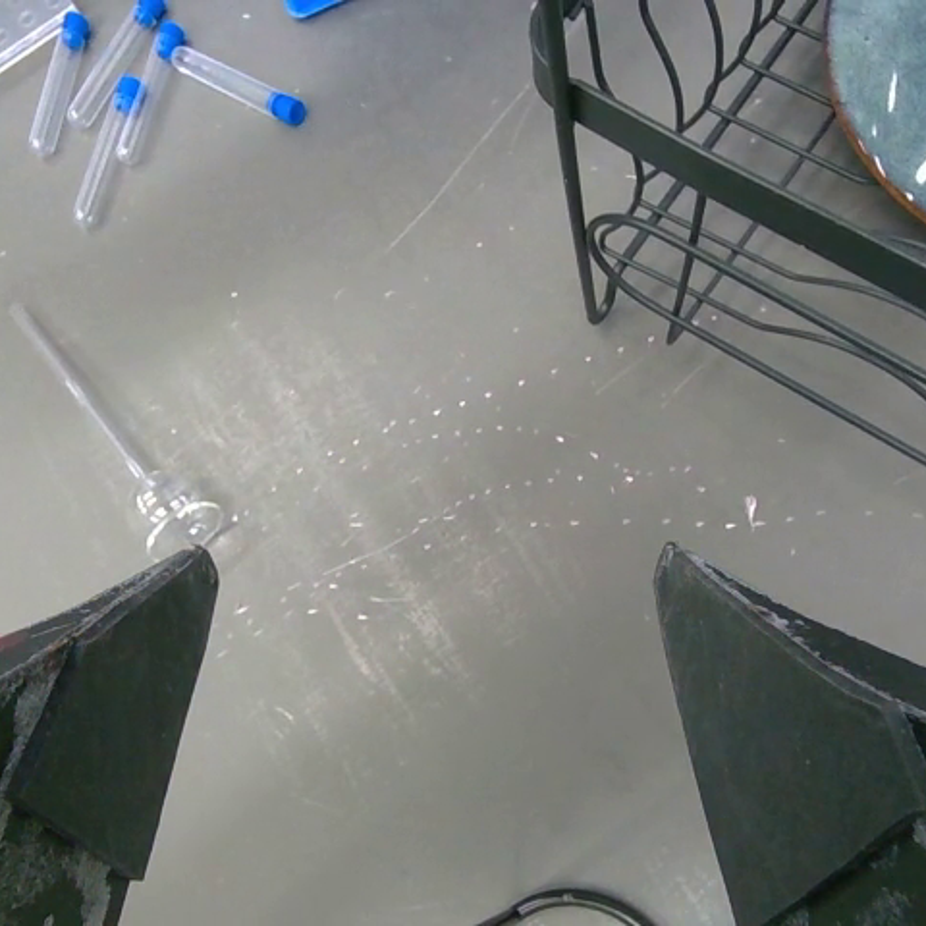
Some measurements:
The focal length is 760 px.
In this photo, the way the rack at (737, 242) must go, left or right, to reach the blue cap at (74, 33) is left.
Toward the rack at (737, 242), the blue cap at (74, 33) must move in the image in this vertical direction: down.
